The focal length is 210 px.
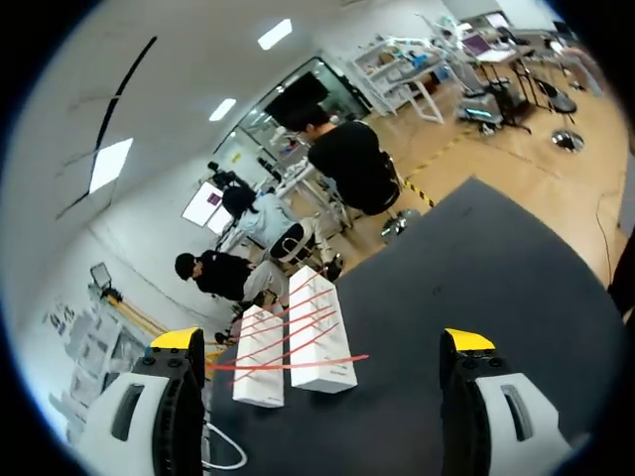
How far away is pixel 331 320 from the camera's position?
0.421 metres

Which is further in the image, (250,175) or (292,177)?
(250,175)

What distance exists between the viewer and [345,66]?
128.57 inches

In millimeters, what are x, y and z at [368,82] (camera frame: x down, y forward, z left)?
(-3215, 3236, -925)

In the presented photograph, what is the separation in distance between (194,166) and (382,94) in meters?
4.575

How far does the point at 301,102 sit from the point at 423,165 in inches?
55.52

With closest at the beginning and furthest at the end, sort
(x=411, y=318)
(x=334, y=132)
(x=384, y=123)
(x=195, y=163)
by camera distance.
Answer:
(x=411, y=318) < (x=334, y=132) < (x=384, y=123) < (x=195, y=163)

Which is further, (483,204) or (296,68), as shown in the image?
(296,68)

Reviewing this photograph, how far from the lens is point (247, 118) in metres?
4.818

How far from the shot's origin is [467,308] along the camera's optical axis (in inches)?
10.88

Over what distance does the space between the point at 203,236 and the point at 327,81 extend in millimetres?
4856

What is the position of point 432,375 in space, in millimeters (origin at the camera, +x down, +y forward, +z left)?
(212, 251, -175)

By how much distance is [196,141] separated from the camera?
12.602ft

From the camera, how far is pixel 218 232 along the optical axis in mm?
2581

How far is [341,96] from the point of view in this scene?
181.77 inches

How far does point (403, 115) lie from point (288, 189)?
296.3cm

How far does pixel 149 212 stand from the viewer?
99.19 inches

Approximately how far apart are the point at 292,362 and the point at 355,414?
0.159 metres

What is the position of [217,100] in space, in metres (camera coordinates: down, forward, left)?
(-2.722, 2.957, 2.011)

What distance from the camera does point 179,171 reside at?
3.647m

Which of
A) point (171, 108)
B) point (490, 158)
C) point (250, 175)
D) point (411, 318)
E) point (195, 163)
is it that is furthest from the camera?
point (250, 175)

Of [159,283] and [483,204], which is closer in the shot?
[483,204]

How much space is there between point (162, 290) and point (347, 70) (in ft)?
17.130
